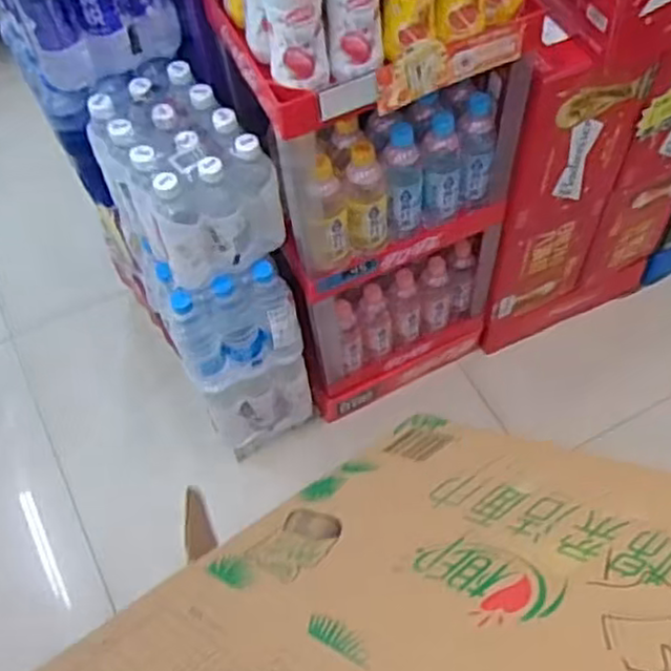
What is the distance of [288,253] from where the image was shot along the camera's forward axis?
113.7cm

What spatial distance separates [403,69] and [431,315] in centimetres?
58.8

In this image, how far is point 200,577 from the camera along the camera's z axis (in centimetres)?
69.3

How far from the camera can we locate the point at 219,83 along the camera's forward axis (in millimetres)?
1065

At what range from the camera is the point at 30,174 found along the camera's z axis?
2141 millimetres

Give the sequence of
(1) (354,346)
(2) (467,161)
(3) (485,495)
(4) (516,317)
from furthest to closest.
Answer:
(4) (516,317)
(1) (354,346)
(2) (467,161)
(3) (485,495)

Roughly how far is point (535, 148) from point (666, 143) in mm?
297

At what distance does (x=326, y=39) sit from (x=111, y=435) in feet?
3.241

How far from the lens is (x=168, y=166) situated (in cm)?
97.5

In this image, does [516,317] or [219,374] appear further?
[516,317]

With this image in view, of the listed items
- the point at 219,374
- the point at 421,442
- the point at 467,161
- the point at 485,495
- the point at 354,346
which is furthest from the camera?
the point at 354,346

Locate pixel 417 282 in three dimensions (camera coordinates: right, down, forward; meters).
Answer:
(0.144, -0.091, 1.310)

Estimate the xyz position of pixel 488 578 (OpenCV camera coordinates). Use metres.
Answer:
(0.119, 0.188, 0.564)

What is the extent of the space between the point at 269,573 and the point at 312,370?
0.702m

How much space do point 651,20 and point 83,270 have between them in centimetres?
165.6

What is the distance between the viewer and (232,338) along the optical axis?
3.825ft

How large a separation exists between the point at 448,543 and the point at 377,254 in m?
0.600

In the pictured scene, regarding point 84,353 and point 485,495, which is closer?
point 485,495

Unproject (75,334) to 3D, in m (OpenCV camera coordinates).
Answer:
(-0.503, 0.001, 1.526)

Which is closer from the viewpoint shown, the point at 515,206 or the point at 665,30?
the point at 665,30

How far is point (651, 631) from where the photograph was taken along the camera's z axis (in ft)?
1.525

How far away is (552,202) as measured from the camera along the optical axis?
1188 millimetres

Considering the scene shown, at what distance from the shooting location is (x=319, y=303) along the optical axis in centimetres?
118.6
